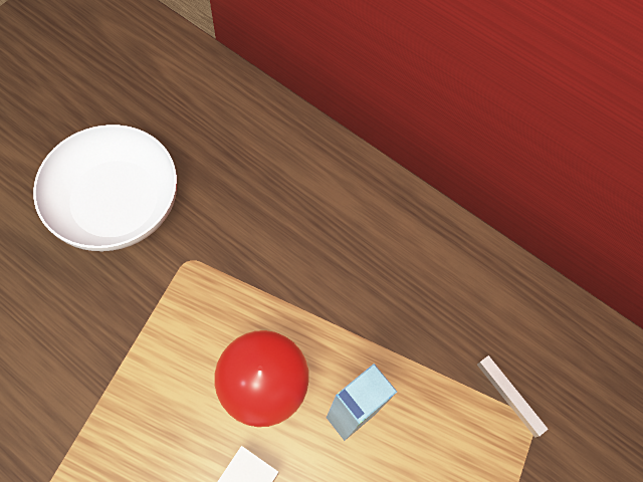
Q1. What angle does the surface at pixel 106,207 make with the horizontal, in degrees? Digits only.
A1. 0

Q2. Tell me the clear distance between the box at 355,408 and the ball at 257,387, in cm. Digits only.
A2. 2

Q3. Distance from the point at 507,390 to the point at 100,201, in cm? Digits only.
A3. 36

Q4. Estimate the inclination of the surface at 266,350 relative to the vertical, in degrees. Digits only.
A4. 67

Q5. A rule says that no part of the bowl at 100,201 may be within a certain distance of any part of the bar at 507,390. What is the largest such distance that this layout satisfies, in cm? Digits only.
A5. 27

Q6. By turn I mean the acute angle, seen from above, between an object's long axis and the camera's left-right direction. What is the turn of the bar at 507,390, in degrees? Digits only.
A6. 55

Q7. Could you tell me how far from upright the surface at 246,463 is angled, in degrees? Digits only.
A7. 90

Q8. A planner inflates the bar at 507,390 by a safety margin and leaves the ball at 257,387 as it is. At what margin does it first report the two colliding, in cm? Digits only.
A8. 13

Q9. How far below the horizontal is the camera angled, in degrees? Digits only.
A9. 67

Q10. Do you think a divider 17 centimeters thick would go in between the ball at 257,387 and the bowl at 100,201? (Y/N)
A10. N

